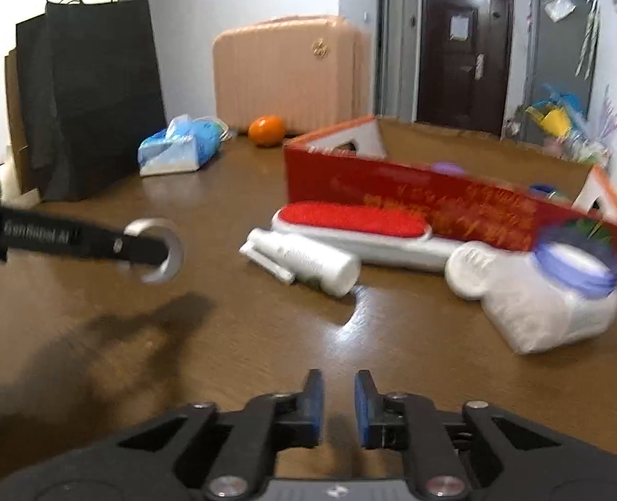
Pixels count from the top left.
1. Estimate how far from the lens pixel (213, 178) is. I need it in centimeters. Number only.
50
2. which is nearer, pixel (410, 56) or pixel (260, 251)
pixel (260, 251)
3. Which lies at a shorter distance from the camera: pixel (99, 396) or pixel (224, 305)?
pixel (99, 396)
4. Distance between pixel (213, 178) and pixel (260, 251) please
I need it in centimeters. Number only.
26
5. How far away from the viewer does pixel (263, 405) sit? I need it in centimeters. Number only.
9
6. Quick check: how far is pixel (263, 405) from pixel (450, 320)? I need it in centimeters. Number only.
18
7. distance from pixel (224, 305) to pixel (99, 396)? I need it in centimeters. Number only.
11
